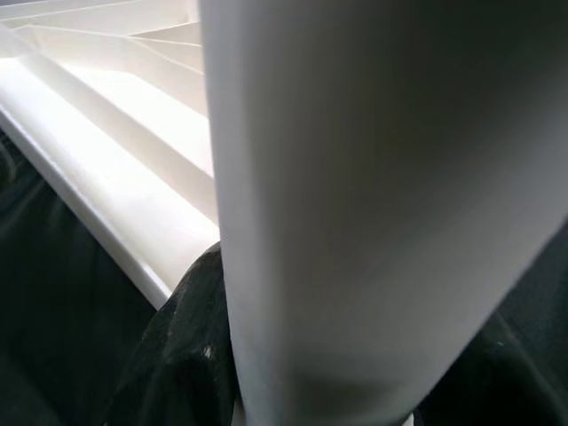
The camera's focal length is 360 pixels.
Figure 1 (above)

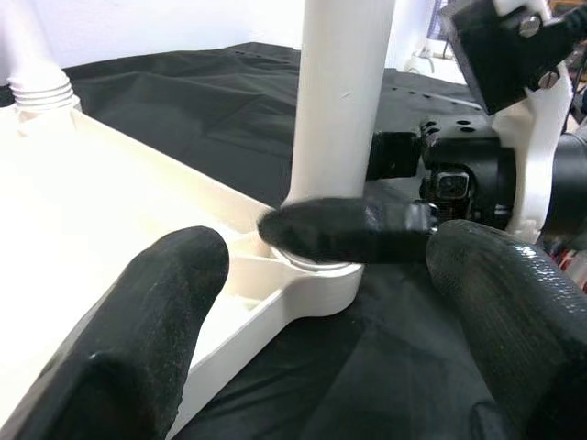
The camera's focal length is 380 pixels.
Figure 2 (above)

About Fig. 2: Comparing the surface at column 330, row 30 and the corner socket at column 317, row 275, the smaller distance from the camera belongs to the surface at column 330, row 30.
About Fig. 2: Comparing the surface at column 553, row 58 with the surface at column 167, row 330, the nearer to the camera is the surface at column 167, row 330.
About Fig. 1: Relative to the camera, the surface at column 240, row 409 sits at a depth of 0.066 meters.
